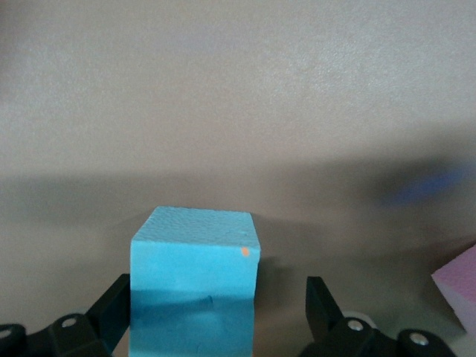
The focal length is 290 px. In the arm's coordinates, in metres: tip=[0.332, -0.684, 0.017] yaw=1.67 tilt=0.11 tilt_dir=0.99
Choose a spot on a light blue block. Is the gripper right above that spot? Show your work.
Light blue block: at (195, 282)
Spot straight below the gripper: (222, 290)
Gap right in the image ≈ -0.012 m
Gap up in the image ≈ 0.023 m
Image right, in the arm's axes = (cos(yaw), sin(yaw)) = (cos(1.67), sin(1.67)) = (-0.099, 0.995)
Image up, in the arm's axes = (-sin(yaw), cos(yaw)) = (-0.995, -0.099)
Move = gap right * image right + gap up * image up = -0.012 * (-0.099, 0.995) + 0.023 * (-0.995, -0.099) = (-0.022, -0.014) m
Target = tip + move = (0.332, -0.684) + (-0.022, -0.014) = (0.310, -0.698) m
Distance to move = sqrt((-0.022)^2 + (-0.014)^2) = 0.026 m
Lined up (within 0.02 m)? 0.026 >= 0.02, so no
